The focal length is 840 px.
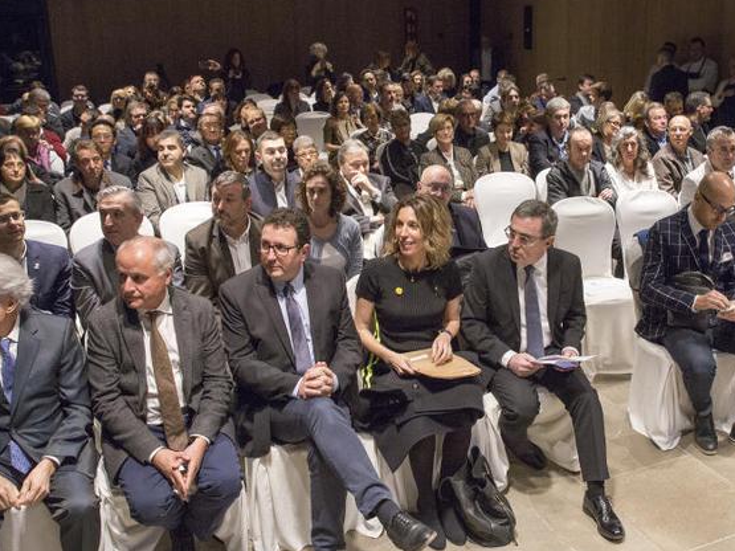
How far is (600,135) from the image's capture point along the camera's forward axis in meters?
7.43

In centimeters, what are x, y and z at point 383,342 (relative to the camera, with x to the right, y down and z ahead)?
(7, 29, 370)

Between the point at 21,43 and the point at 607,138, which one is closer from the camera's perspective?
the point at 607,138

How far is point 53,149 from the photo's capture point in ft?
24.3

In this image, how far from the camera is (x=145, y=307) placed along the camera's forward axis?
127 inches

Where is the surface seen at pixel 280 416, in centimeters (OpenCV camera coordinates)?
(-33, 55, 330)

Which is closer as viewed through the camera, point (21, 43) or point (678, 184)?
point (678, 184)

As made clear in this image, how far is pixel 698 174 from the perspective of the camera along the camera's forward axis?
5677mm

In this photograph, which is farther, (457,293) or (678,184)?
(678,184)

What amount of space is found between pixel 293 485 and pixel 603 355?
228 cm

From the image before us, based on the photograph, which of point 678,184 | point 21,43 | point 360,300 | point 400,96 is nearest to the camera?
point 360,300

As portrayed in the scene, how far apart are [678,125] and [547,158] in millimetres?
1126

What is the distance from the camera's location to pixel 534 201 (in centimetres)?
368

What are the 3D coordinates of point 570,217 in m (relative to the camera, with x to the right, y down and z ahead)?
(1.21, -0.34, 4.91)

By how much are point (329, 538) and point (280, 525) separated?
28 centimetres

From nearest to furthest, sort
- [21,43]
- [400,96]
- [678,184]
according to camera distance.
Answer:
[678,184] → [400,96] → [21,43]

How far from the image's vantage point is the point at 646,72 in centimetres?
1183

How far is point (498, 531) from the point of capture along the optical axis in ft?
10.9

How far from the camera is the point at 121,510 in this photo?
3170 mm

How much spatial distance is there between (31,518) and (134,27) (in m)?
12.3

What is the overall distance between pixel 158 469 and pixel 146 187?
9.17 ft

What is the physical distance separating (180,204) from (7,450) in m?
2.36

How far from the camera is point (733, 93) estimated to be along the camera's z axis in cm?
953
